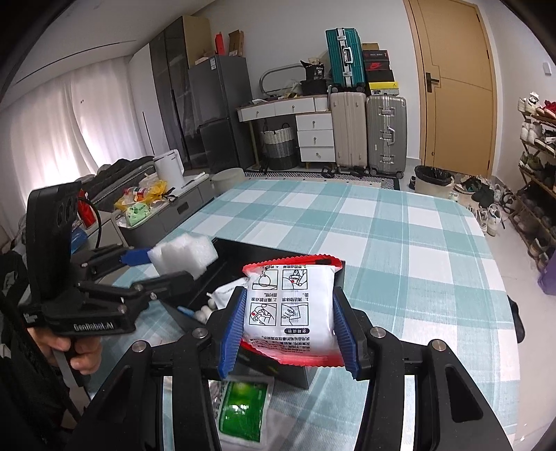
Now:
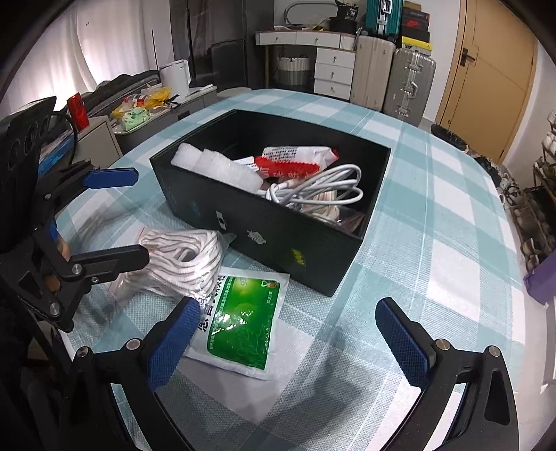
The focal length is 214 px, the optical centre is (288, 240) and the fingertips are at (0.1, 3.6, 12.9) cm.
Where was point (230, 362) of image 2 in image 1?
[236, 437]
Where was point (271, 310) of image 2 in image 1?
[262, 403]
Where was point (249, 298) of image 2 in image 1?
[245, 396]
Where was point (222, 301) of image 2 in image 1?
[226, 399]
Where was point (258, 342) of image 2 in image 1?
[253, 425]
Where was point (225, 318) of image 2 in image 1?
[229, 410]
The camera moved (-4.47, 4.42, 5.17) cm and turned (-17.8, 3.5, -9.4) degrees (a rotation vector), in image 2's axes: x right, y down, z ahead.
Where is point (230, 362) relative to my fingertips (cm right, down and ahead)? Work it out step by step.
In image 1: (236, 437)
Lens distortion: too large to triangulate
Depth ≈ 11.9 cm
Right of the camera ≈ -3.7 cm
Down from the camera ≈ 7.9 cm
From the fingertips = (right, down, depth) - fingertips = (-3.7, 7.9, 11.9) - (0.1, 3.6, 12.9) = (-3.8, 4.3, -1.0) cm
Would the fingertips close on that exact spot? no
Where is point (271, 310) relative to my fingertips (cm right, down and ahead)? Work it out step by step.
In image 1: (262, 403)
Lens distortion: too large to triangulate
Depth ≈ 14.2 cm
Right of the camera ≈ -1.1 cm
Down from the camera ≈ 4.8 cm
From the fingertips = (right, down, depth) - fingertips = (-1.1, 4.8, 14.2) - (0.1, 3.6, 12.9) = (-1.2, 1.2, 1.3) cm
Would the fingertips close on that exact spot? maybe
